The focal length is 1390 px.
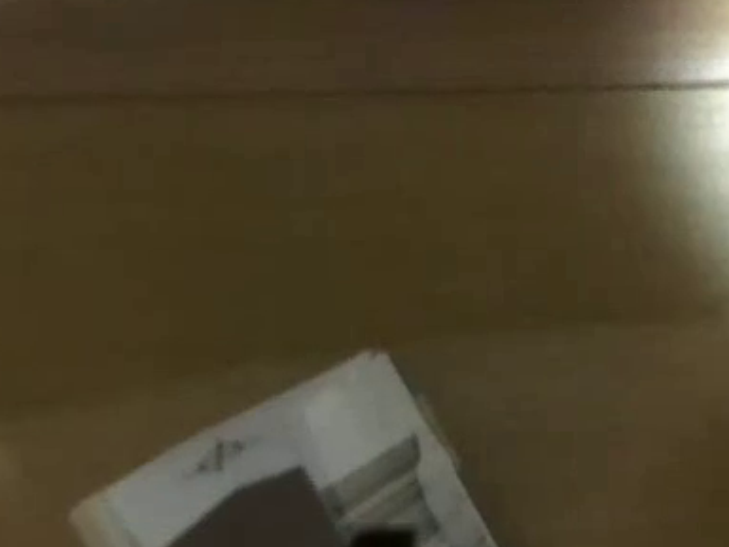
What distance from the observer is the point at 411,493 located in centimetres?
21.1

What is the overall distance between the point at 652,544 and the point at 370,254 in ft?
0.273

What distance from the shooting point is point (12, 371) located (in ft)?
0.958

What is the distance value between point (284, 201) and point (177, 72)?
0.034m

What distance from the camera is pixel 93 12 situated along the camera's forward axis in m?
0.296

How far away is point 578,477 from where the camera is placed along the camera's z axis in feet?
0.919

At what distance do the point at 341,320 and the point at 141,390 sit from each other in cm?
4.3

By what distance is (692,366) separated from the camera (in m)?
0.279

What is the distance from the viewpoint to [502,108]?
287mm

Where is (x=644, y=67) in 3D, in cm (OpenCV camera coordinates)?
(5.7, -4.2, 28.5)

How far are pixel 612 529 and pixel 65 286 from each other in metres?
0.122

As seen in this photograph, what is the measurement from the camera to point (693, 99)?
0.283 meters

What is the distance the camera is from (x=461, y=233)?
0.937 ft

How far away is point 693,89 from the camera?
283 mm

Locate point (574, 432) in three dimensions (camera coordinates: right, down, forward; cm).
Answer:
(4.3, 3.3, 28.1)

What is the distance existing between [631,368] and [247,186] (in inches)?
3.41

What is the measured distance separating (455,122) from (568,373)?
56 millimetres

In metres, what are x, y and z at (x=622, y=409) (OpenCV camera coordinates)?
(0.053, 0.028, 0.280)
